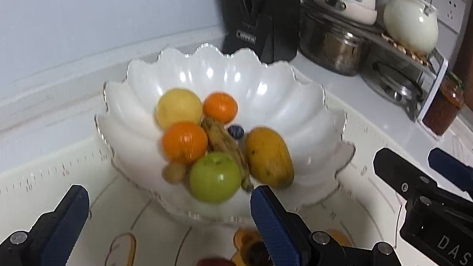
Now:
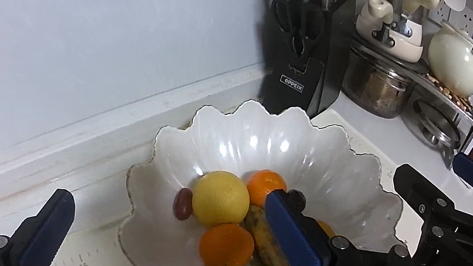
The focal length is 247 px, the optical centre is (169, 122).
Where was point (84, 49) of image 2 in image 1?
[74, 3]
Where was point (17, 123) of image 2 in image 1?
[17, 63]
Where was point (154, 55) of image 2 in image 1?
[128, 11]
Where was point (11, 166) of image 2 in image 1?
[9, 101]
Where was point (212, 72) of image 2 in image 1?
[177, 29]
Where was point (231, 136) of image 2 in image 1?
[191, 70]
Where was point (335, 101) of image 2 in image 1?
[292, 59]
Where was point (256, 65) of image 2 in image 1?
[217, 26]
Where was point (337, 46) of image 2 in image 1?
[283, 4]
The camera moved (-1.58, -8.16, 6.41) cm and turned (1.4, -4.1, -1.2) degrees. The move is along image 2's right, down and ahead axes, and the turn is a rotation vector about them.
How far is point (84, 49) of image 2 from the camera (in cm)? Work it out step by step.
Same point in image 1: (74, 3)
Lens distortion: too large to triangulate
Depth by eye ≈ 24.3 cm
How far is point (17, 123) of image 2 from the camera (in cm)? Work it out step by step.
Same point in image 1: (17, 63)
Lens distortion: too large to triangulate
Depth by eye ≈ 24.3 cm
